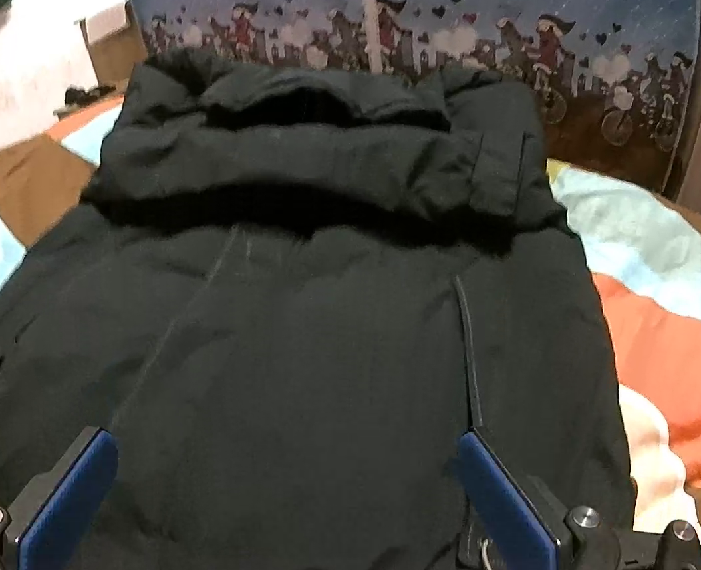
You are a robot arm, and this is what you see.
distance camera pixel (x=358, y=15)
78.0 cm
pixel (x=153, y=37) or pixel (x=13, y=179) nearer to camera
pixel (x=13, y=179)
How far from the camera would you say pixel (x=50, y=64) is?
154.2 cm
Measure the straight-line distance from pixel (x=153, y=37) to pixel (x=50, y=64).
122.2 cm
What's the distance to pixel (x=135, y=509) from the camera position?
16.0 cm
